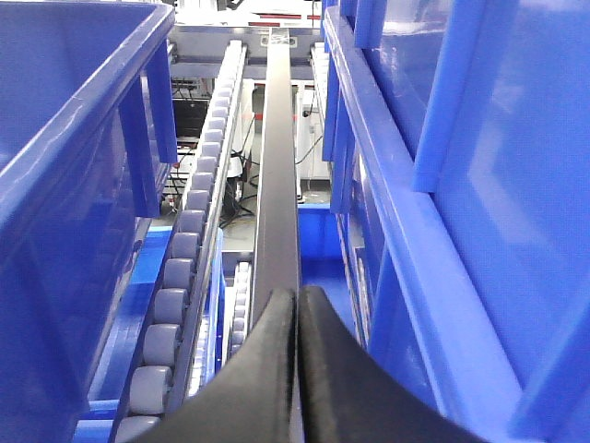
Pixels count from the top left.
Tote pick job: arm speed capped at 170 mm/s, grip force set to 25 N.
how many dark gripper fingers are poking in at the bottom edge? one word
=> Two
Which one's further back, pixel 438,168 or pixel 13,149?
=> pixel 13,149
Report the depth value at pixel 401,415. Give it in m.
=> approximately 0.065 meters
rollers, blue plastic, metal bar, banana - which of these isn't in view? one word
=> Banana
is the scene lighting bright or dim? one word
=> Bright
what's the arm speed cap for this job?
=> 170 mm/s
Please report the distance between the lens and pixel 174,40. Give it in m.
=> approximately 0.919 meters
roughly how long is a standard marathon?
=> A marathon is about 42.2 km long.
Which is nearer in depth, pixel 135,151 or the rail at 276,184?
=> pixel 135,151
